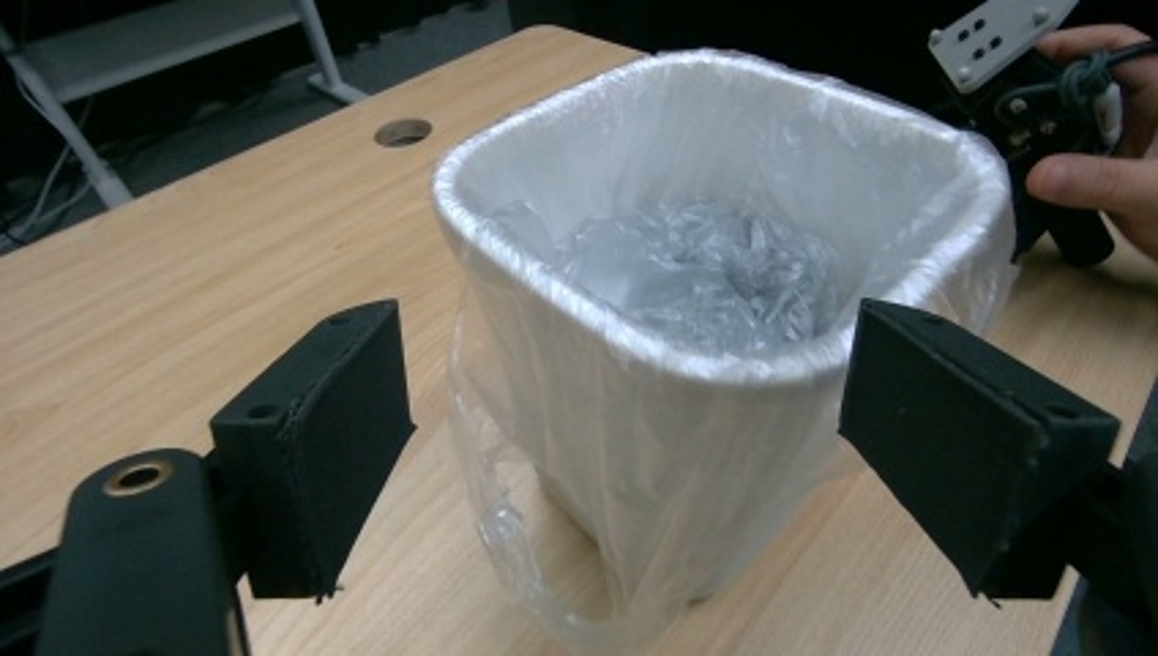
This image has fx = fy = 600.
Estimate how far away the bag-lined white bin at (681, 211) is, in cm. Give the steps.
True span ≈ 21.9 cm
Edge pixels: (471, 490), (863, 93)
Span in the image = √((863 - 471)² + (490 - 93)²) = 558 px
Depth = focal length · true span / span in the image = 600 · 21.9 / 558 = 23.5 cm
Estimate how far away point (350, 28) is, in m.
2.189
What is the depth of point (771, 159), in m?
0.210
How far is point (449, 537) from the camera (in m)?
0.257
